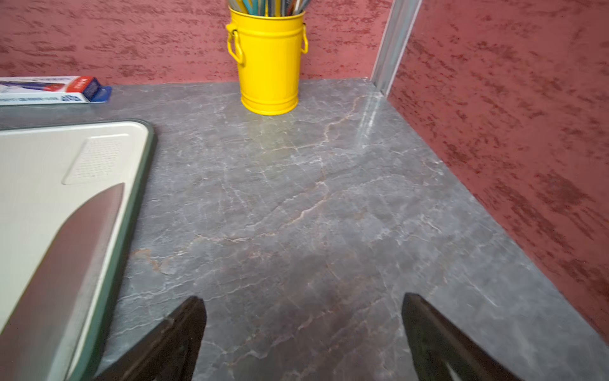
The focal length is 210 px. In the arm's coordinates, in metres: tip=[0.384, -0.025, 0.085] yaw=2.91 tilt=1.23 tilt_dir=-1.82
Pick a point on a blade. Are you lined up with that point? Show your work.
Blade: at (63, 264)
Spot straight below the gripper: (296, 345)
Gap right in the image ~ -0.186 m
Gap up in the image ~ 0.045 m
Image right, in the arm's axes = (cos(yaw), sin(yaw)) = (cos(2.91), sin(2.91)) = (-0.973, 0.230)
Image up, in the arm's axes = (-sin(yaw), cos(yaw)) = (-0.230, -0.973)
Move = gap right * image right + gap up * image up = -0.186 * (-0.973, 0.230) + 0.045 * (-0.230, -0.973) = (0.171, -0.087) m
Goal = tip + move = (0.384, -0.025) + (0.171, -0.087) = (0.555, -0.112) m
Distance to move = sqrt(0.171**2 + (-0.087)**2) = 0.192 m
Lined up (within 0.02 m)? 0.192 >= 0.02, so no
